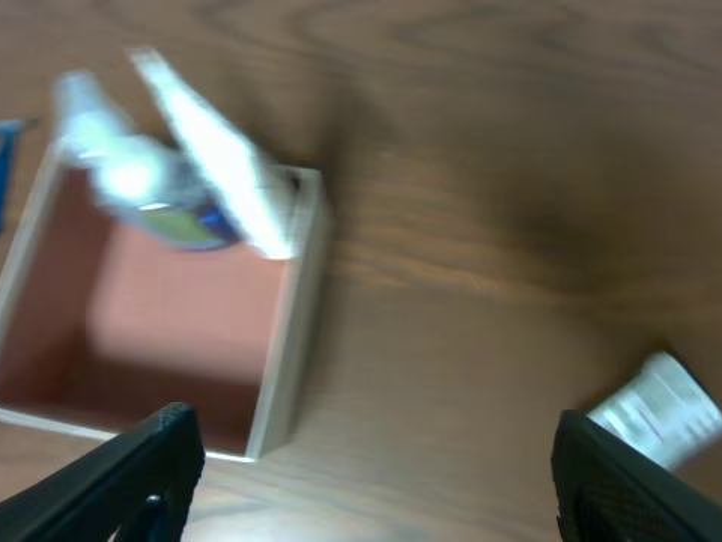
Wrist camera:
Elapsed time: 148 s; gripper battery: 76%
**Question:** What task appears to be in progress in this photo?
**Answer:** The gripper appears to be picking up items and placing them in a box.

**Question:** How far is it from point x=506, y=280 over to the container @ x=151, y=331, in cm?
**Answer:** ~29.4 cm

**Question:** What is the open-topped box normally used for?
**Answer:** Holding or storing items

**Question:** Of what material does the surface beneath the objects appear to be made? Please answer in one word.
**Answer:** Wood

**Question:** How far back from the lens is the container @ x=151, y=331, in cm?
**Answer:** ~40.4 cm

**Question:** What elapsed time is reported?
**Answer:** The reported elapsed time is 148 seconds.

